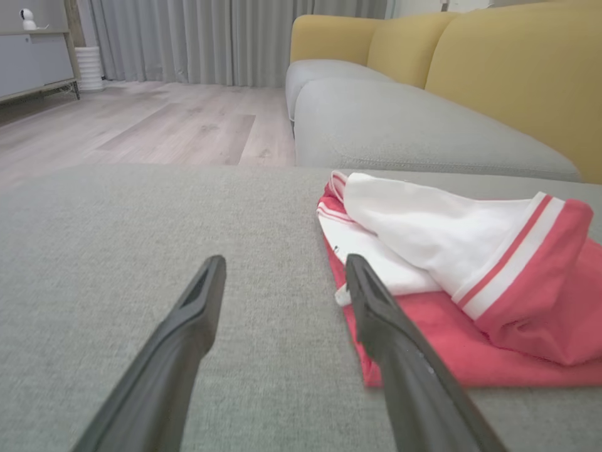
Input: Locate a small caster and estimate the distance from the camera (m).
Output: I don't see a small caster.
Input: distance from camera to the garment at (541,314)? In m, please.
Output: I'd say 0.17 metres.
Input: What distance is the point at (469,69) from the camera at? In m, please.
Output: The point at (469,69) sits about 1.17 metres away.
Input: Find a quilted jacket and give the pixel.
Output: This photo doesn't show any quilted jacket.
